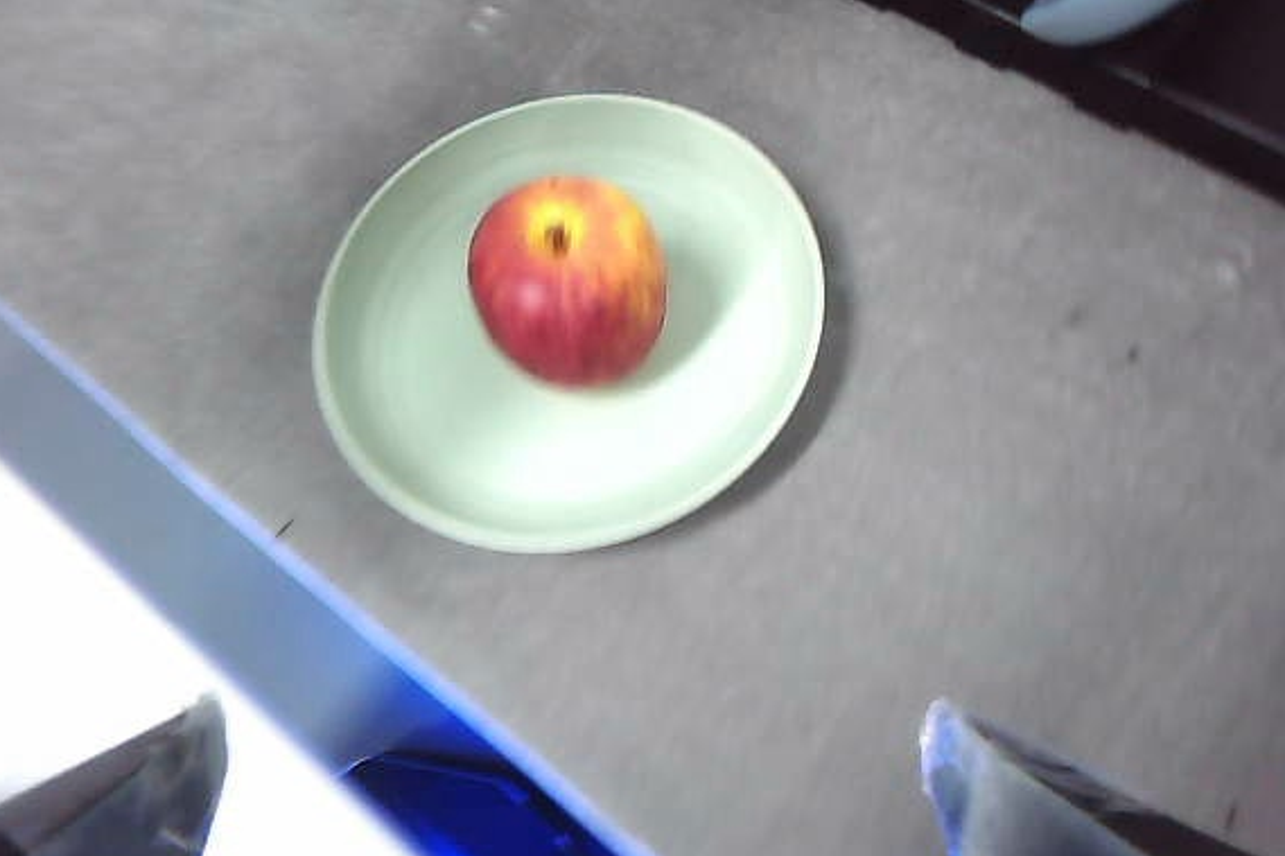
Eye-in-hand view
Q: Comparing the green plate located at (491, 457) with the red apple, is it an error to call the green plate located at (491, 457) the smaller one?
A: yes
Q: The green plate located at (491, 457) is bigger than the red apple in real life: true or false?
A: true
